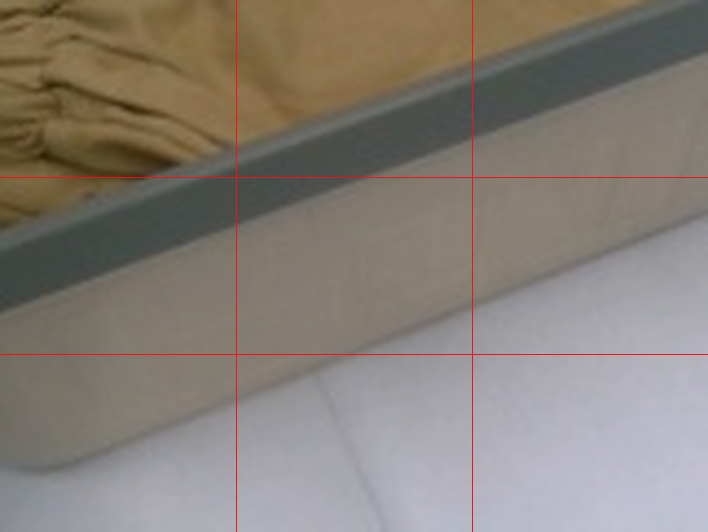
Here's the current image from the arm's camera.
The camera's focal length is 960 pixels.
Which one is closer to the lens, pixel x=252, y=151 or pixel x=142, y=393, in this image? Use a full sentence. Measured from the camera, the closer of pixel x=252, y=151 and pixel x=142, y=393 is pixel x=252, y=151.
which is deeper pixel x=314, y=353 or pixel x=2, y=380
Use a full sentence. Between pixel x=314, y=353 and pixel x=2, y=380, the one lying at greater depth is pixel x=314, y=353.
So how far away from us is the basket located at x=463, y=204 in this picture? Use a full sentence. The basket located at x=463, y=204 appears at a camera distance of 0.205 m.
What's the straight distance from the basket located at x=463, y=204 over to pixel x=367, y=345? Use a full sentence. The estimated distance from pixel x=367, y=345 to the basket located at x=463, y=204 is 0.053 m.
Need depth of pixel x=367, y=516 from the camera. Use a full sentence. The depth of pixel x=367, y=516 is 0.215 m.
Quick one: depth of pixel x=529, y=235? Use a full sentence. In camera coordinates, pixel x=529, y=235 has a depth of 0.227 m.
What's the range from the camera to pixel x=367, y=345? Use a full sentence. Relative to the camera, pixel x=367, y=345 sits at a depth of 0.241 m.
